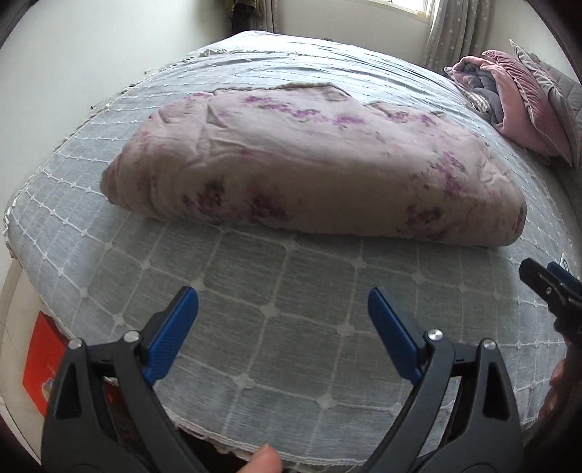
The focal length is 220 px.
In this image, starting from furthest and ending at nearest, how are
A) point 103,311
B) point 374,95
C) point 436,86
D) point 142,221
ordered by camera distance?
point 436,86, point 374,95, point 142,221, point 103,311

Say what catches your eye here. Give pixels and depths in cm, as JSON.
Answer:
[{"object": "bed", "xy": [291, 309], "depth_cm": 19.0}]

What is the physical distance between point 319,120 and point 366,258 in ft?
0.489

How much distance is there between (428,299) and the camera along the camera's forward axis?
192mm

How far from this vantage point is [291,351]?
169mm

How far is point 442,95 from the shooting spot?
597 mm

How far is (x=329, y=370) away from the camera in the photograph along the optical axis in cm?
16.0

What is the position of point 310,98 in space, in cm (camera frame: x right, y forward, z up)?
(4.1, 28.2, 19.3)

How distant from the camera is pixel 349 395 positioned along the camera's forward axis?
0.145 metres

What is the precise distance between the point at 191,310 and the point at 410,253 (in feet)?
0.738

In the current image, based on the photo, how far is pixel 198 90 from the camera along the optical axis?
0.443 m

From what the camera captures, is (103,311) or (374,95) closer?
(103,311)

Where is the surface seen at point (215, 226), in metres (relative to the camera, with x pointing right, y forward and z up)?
(-0.071, 0.233, 0.006)

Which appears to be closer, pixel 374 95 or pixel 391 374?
pixel 391 374

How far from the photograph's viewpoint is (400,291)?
0.650ft

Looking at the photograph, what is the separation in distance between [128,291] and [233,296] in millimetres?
115

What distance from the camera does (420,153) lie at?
174mm

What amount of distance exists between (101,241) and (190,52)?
3.323ft
